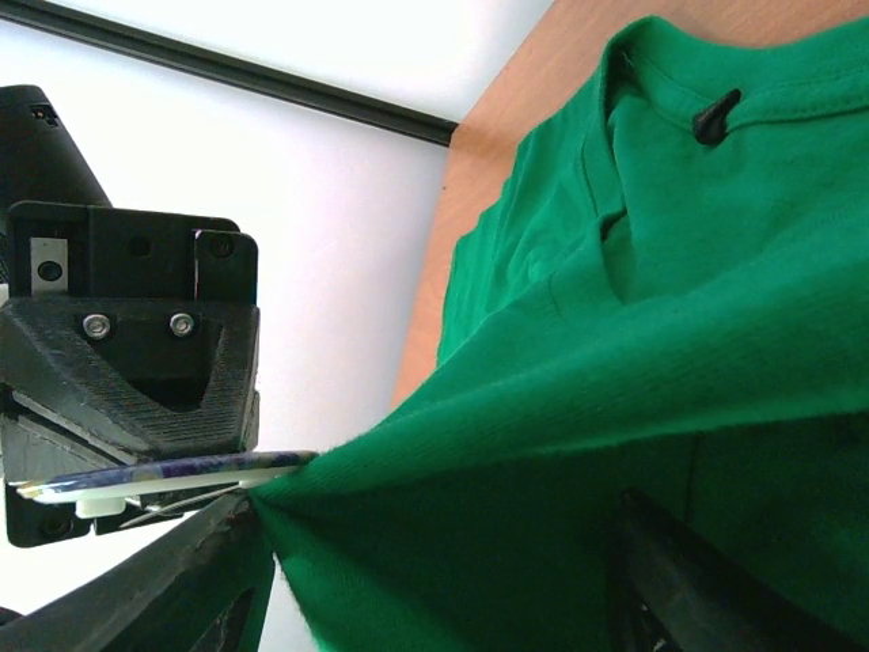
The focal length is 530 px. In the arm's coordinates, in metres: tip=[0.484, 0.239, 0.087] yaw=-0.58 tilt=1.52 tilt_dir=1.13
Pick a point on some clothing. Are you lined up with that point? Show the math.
Clothing: pixel (570, 409)
Spot straight below the gripper: (442, 504)
Error right in the image ~ 0.035 m
Error up in the image ~ -0.006 m (measured parallel to the ground, though from here the point appears above the landing spot)
Image right, in the arm's axes = (cos(yaw), sin(yaw)) = (cos(-0.58), sin(-0.58)) = (0.836, -0.548)
Image up, in the arm's axes = (-sin(yaw), cos(yaw)) = (0.548, 0.836)
Move = error right * image right + error up * image up = 0.035 * (0.836, -0.548) + (-0.006) * (0.548, 0.836) = (0.026, -0.024) m
Target = tip + move = (0.484, 0.239) + (0.026, -0.024) = (0.510, 0.215) m
Length of the move = sqrt(0.026**2 + (-0.024)**2) = 0.035 m
Lined up (within 0.02 m)? 0.035 >= 0.02, so no
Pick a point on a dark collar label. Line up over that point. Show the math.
Dark collar label: pixel (716, 114)
Spot straight below the gripper: (442, 504)
Error right in the image ~ 0.064 m
Error up in the image ~ 0.104 m
Image right, in the arm's axes = (cos(yaw), sin(yaw)) = (cos(-0.58), sin(-0.58)) = (0.836, -0.548)
Image up, in the arm's axes = (-sin(yaw), cos(yaw)) = (0.548, 0.836)
Move = error right * image right + error up * image up = 0.064 * (0.836, -0.548) + 0.104 * (0.548, 0.836) = (0.110, 0.052) m
Target = tip + move = (0.484, 0.239) + (0.110, 0.052) = (0.594, 0.291) m
Length of the move = sqrt(0.110**2 + 0.052**2) = 0.122 m
Lined up to begin with (within 0.02 m)? 0.122 >= 0.02, so no
